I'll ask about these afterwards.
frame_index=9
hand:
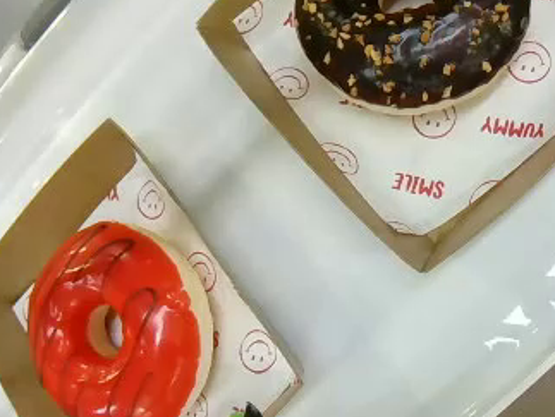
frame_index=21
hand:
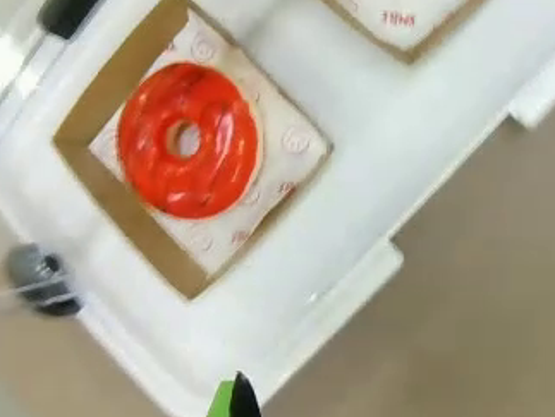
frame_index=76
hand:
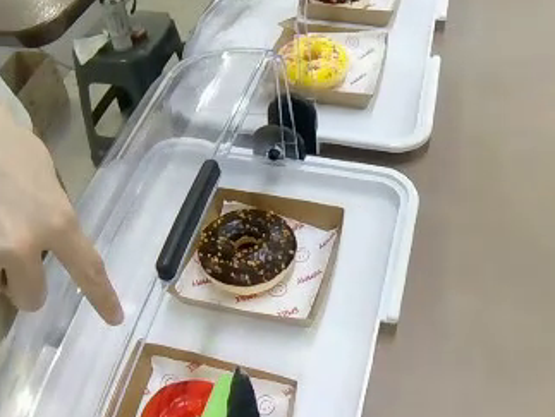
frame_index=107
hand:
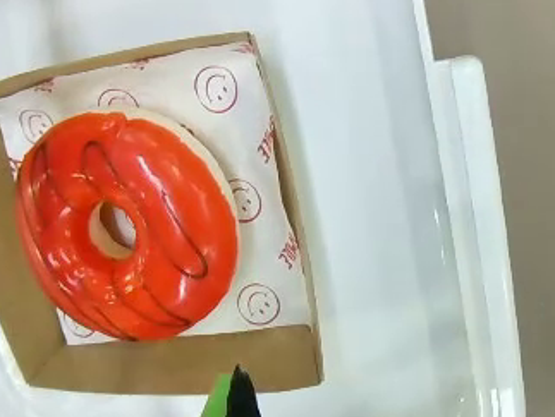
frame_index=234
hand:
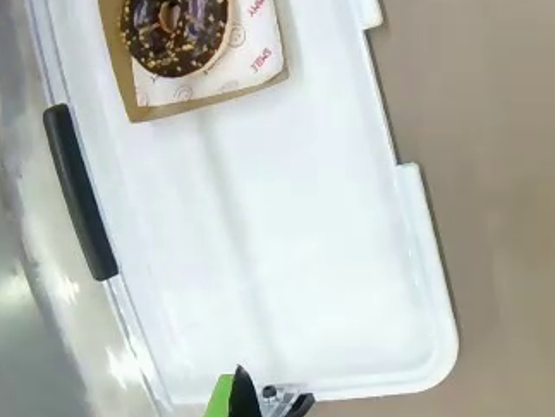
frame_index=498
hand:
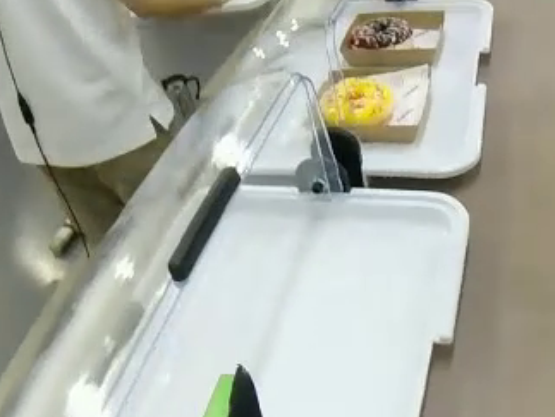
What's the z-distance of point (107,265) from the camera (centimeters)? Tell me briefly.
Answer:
39.9cm or so.
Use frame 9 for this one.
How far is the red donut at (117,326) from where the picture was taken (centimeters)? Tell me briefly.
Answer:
Estimated at 27.1cm.
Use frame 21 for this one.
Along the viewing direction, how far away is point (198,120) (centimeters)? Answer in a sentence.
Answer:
I'd say 35.5cm.
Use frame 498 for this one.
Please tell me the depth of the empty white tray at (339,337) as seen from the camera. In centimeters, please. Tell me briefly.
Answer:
Maybe 53.2cm.
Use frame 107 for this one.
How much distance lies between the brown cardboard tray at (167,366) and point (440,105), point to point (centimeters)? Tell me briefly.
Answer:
Approximately 15.3cm.
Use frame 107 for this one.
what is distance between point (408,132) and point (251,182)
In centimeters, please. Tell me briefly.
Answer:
Approximately 6.3cm.
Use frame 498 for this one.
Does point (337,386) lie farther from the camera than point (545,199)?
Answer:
No.
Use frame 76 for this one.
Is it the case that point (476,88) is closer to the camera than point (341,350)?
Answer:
No.
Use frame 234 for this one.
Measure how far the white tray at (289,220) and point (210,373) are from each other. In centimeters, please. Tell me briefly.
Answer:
approx 17.3cm
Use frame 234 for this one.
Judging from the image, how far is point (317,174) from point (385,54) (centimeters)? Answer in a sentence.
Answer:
My estimate is 10.3cm.
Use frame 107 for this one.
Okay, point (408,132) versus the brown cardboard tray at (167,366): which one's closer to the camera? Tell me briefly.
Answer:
Going with point (408,132).
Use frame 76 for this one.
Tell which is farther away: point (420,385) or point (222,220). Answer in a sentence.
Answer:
Point (222,220) is deeper.
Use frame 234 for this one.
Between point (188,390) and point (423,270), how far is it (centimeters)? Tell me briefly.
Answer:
26.0cm or so.
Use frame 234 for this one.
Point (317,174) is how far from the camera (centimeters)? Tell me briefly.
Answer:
Maybe 46.7cm.
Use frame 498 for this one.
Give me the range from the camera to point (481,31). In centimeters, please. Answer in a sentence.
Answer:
It's 85.3cm away.
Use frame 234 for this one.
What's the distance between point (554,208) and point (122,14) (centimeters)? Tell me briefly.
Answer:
Estimated: 36.0cm.
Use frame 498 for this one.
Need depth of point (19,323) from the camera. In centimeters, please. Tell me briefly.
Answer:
199.8cm from the camera.
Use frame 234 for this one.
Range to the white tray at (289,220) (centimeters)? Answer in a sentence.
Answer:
I'd estimate 48.6cm.
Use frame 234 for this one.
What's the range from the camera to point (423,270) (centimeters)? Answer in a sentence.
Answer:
That's 44.3cm.
